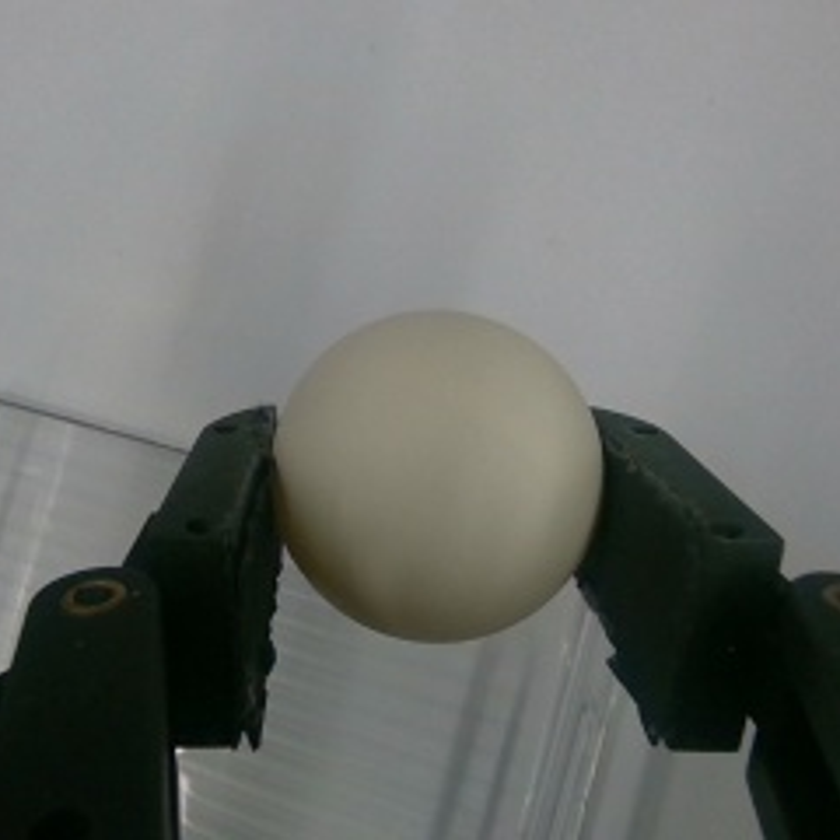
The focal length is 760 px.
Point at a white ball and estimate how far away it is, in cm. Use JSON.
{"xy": [435, 446], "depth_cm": 8.3}
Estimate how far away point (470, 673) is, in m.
0.26
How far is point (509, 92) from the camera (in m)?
0.28
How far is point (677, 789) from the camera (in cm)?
24.4
